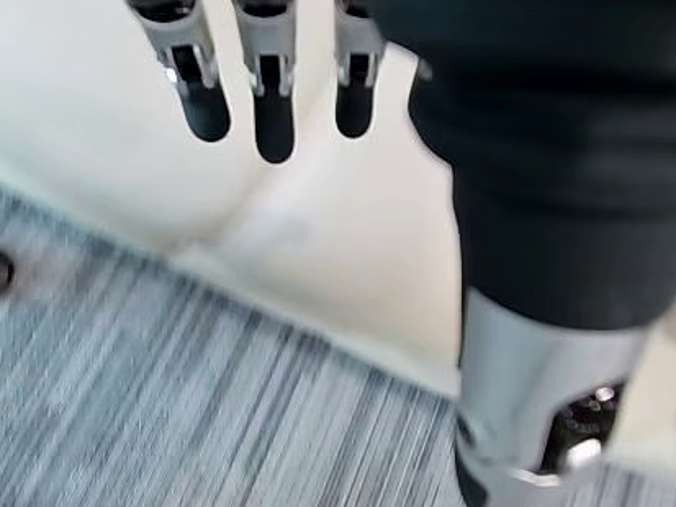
### The point at (202, 486) from the point at (205, 331), distance? I need it in metres. Answer in JSON.
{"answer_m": 0.188}

### How much further from the lens than the point at (262, 48) is the point at (205, 331)? I need it in metres. Answer in JSON.
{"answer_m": 0.487}

### Given the point at (229, 339) and the point at (498, 468), return the one closer to the camera. Answer in JSON.
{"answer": "point at (498, 468)"}

### Roughly how far is the point at (138, 298) from the point at (498, 468) in the actual scene? I need it in metres. Answer in JSON.
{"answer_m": 0.571}

